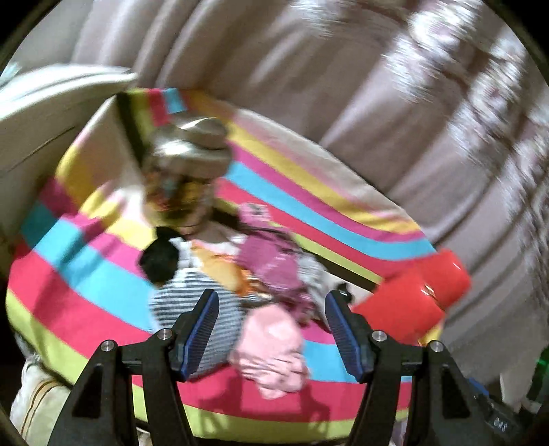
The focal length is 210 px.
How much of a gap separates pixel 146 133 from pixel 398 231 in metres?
0.76

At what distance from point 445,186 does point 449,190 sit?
0.83 inches

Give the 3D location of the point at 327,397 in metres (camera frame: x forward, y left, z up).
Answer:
(0.230, -0.080, -0.233)

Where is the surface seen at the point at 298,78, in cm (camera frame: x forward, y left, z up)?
(40.5, -6.7, 38.6)

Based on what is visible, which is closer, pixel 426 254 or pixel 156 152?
pixel 156 152

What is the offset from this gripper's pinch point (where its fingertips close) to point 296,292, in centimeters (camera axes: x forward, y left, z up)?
(13.3, -3.2, -3.8)

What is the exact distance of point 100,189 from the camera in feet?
0.81

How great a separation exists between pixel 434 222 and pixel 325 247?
439 millimetres

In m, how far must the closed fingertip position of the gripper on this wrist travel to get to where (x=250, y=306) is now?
0.10

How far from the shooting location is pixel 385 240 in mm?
628

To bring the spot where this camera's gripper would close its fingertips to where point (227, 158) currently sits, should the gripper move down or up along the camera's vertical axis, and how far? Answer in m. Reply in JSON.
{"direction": "up", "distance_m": 0.143}

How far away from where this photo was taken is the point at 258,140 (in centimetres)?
52.6

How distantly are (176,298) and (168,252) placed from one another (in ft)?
0.23

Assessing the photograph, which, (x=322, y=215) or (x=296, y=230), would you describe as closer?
(x=296, y=230)

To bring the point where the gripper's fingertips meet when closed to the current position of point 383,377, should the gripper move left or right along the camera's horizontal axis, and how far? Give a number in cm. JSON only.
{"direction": "right", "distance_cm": 3.7}

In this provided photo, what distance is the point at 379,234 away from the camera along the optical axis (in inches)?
25.00

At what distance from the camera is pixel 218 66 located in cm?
39.6

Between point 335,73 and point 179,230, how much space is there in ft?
1.66

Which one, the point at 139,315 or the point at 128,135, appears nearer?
the point at 139,315

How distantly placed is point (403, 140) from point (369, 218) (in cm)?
27.8

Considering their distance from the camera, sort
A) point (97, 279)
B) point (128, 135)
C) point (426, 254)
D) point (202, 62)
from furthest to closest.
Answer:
point (426, 254), point (202, 62), point (128, 135), point (97, 279)

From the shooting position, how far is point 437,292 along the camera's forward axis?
22.6 cm

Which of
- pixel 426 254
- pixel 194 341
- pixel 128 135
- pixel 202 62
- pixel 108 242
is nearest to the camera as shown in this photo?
pixel 194 341

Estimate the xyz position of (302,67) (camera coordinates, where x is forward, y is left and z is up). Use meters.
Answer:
(0.382, -0.074, 0.403)

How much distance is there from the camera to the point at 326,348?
29.3 cm

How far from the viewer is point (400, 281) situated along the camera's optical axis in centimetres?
28.8

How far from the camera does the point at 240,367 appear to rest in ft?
0.62
